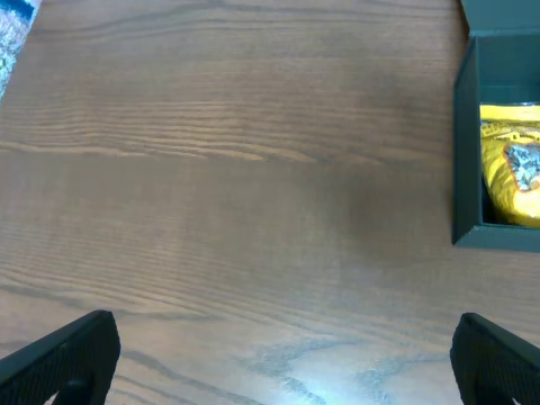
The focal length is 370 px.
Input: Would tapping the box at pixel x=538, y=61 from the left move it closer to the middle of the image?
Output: No
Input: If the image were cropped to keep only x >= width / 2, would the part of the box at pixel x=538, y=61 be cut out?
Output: No
